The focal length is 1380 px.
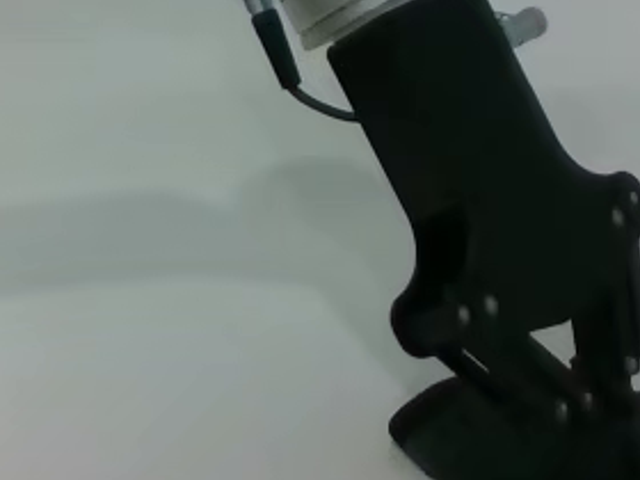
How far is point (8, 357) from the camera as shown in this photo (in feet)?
1.522

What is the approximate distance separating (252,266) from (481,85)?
17.4cm

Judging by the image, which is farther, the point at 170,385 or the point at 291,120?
the point at 291,120

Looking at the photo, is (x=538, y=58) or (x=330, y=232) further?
(x=538, y=58)

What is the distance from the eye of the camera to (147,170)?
56.8cm

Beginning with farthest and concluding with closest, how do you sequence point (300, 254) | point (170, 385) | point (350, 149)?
point (350, 149) → point (300, 254) → point (170, 385)

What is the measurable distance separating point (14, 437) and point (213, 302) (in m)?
0.093

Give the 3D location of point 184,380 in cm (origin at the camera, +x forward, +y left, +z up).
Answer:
(45.7, 4.5, -4.7)

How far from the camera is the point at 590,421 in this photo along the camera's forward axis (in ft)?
1.195

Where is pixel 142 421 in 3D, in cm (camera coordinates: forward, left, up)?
(44.0, 5.6, -5.8)

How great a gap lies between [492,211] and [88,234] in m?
0.214

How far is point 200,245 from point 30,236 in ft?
0.213

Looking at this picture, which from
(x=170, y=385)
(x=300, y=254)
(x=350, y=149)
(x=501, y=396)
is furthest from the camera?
(x=350, y=149)

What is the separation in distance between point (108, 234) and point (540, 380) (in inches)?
8.56

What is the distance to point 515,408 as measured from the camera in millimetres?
370

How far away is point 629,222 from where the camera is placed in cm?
36.7

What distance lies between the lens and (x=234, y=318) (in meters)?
0.485

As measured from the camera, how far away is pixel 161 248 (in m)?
0.521

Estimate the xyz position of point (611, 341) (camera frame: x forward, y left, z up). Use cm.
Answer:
(36.7, -7.6, -2.6)

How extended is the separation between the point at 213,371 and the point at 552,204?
148 mm

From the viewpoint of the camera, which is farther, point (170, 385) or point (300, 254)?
point (300, 254)

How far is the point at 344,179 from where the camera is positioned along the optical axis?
56.5 cm

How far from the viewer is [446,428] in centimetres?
39.1
